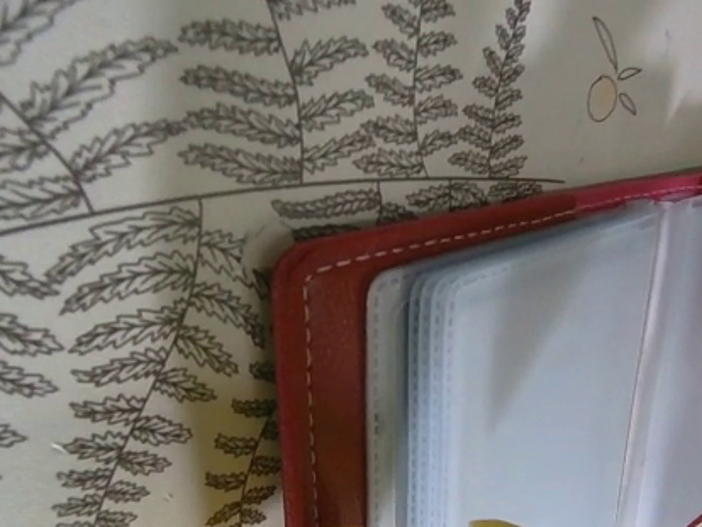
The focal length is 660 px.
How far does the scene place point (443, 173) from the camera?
96 mm

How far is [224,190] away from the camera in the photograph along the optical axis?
77 mm

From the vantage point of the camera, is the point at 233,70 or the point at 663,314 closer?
the point at 233,70

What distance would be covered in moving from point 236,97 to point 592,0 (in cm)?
6.5

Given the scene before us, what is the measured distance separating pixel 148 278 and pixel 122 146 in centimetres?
1.4

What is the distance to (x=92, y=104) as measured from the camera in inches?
2.64

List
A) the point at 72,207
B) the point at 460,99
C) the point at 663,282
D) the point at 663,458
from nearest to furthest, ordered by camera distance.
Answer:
the point at 72,207 < the point at 460,99 < the point at 663,282 < the point at 663,458

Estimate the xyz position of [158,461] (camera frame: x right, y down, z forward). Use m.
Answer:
(-0.023, 0.024, 0.080)

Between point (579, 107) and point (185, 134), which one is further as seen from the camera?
point (579, 107)

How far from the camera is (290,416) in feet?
0.274

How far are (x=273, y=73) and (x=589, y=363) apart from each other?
0.240ft

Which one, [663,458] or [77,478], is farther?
[663,458]

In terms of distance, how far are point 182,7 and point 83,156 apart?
1.8 centimetres

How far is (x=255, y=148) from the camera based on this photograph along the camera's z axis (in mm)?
78

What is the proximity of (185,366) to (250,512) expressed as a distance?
25 millimetres

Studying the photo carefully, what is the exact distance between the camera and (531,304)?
0.097 m

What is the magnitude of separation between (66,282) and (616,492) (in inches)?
4.58

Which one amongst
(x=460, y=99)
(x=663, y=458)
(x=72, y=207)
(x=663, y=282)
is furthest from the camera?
(x=663, y=458)

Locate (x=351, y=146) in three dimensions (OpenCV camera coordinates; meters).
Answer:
(0.000, -0.015, 0.086)

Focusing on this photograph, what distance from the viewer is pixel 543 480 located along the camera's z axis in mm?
112

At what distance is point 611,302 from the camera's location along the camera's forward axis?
112 mm

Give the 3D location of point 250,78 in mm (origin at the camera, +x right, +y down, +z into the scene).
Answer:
(-11, -20, 76)

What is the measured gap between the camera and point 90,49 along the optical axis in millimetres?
66
